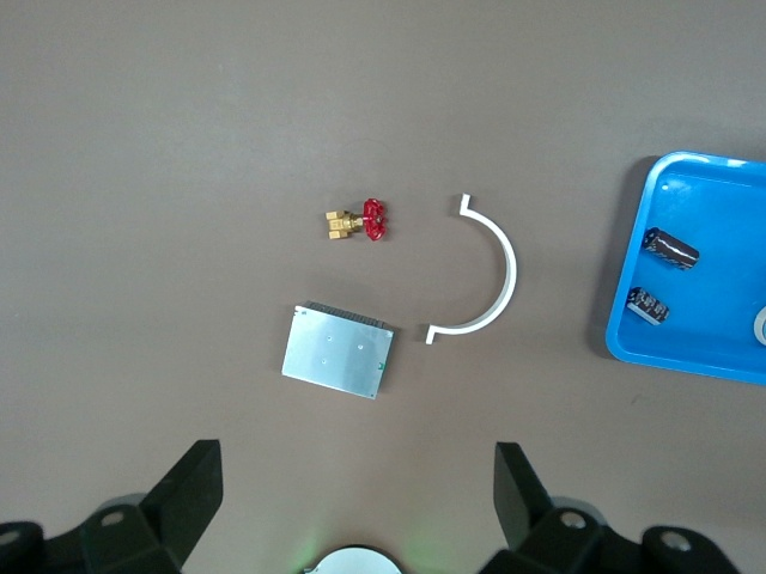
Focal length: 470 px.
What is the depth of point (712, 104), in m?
0.551
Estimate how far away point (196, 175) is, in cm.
60.6
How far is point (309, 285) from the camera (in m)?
0.627
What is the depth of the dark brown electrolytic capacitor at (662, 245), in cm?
54.6
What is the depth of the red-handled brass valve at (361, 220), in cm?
60.2
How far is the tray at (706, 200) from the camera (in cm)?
57.4
